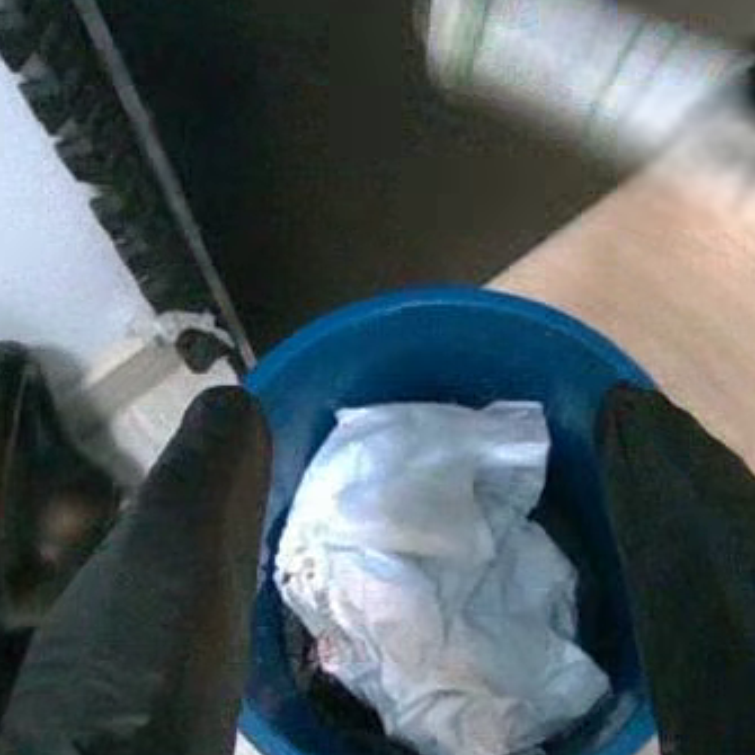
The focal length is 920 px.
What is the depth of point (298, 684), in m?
0.581
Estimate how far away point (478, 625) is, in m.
0.586
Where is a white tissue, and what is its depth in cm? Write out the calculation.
Pixel: (431, 596)
Edge pixels: (303, 619), (564, 557)
Apparent size = √((564 - 303)² + (619 - 557)²) = 268 px
True size ≈ 17.8 cm
Distance from the camera = focal length · true size / apparent size = 920 · 17.8 / 268 = 61.1 cm
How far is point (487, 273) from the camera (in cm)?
86.9
